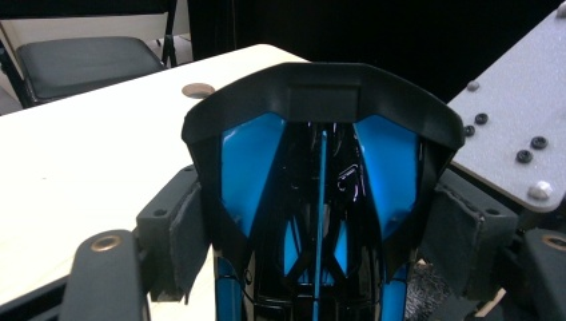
how far away is the point at (163, 280) from the camera in this shot
Round it.

7 cm

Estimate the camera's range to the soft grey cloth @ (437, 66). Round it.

I'd need a view that shows the soft grey cloth, and this one doesn't.

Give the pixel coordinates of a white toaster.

The camera can't see the white toaster from here.

is the camera less than 10 cm away from the glossy black-and-blue appliance @ (321, 194)
Yes or no?

yes

